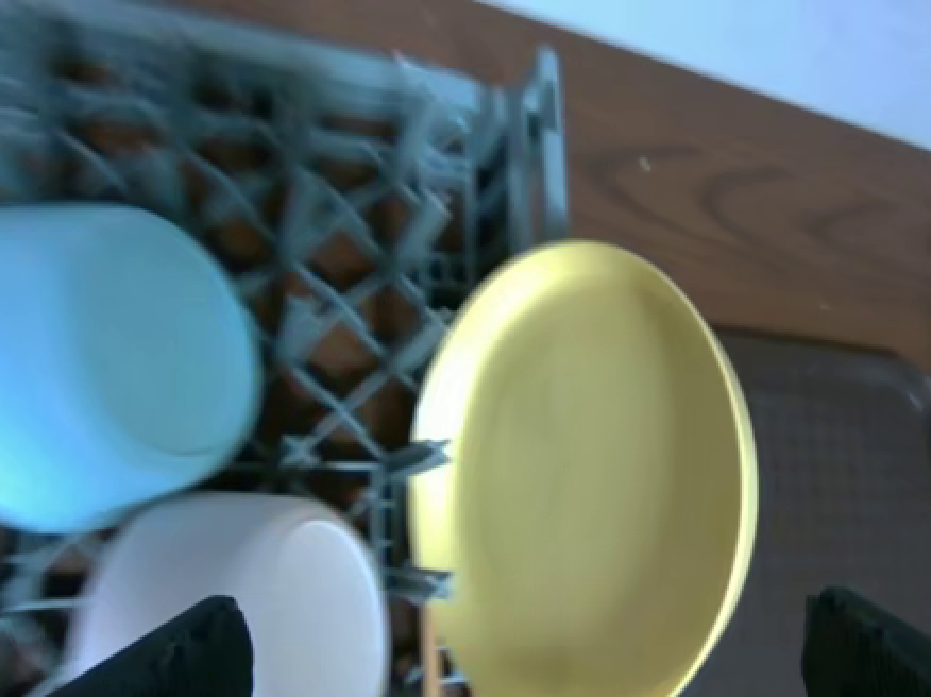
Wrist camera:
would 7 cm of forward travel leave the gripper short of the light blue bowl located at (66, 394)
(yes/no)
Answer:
Yes.
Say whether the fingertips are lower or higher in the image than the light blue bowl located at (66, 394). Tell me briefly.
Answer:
The fingertips are lower in the image.
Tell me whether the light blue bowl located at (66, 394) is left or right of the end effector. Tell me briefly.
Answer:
My answer: left.
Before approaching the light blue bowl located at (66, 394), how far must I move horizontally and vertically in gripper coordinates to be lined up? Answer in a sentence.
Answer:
It's 13.4 cm to the left and 2.0 cm down.
